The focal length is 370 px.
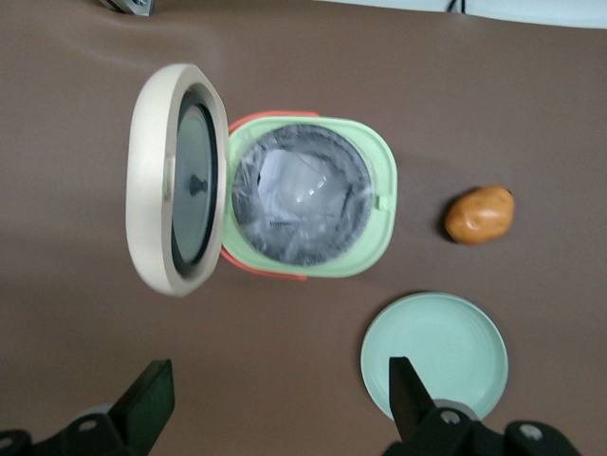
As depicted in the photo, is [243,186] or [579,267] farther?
[579,267]

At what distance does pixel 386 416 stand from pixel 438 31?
556 mm

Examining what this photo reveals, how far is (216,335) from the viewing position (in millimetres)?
561

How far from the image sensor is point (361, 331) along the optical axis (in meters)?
0.536

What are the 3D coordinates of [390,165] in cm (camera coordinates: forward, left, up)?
(35.4, -8.0, 6.1)

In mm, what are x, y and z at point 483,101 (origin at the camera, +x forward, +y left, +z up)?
(505, -244, 177)

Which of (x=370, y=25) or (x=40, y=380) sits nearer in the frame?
(x=370, y=25)

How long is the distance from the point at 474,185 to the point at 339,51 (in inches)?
10.70

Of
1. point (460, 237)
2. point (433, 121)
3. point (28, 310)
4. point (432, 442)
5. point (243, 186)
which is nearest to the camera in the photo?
point (432, 442)

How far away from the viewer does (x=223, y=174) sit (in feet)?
1.184

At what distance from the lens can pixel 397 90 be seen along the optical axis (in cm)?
51.7

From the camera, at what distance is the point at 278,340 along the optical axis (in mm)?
551

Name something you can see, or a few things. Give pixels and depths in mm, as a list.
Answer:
- dark inner pot (299, 204): 355 mm

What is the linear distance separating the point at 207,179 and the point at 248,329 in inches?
11.44

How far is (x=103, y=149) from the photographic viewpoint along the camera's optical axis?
0.571 m

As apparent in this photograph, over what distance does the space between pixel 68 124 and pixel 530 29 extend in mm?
696

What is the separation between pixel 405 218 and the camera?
20.64 inches

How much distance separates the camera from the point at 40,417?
59.7 centimetres
